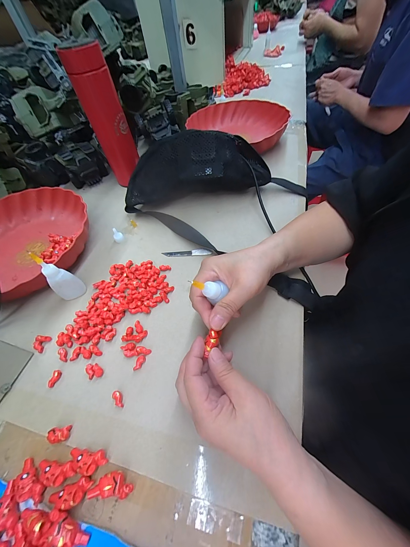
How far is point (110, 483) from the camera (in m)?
0.195
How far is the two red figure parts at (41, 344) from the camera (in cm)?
29.0
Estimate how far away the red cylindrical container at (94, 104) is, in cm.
40.8
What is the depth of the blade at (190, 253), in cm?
35.9
